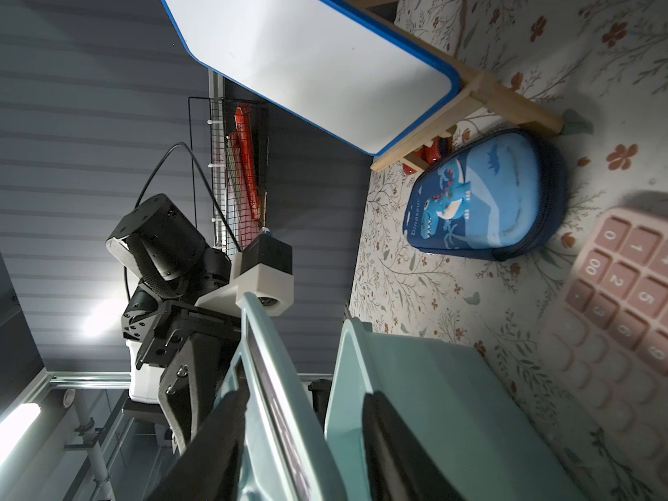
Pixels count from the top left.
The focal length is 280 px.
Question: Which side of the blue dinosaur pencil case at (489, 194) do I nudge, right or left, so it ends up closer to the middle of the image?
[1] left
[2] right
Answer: 2

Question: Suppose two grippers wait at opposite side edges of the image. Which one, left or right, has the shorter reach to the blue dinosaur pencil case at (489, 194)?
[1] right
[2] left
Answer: 1

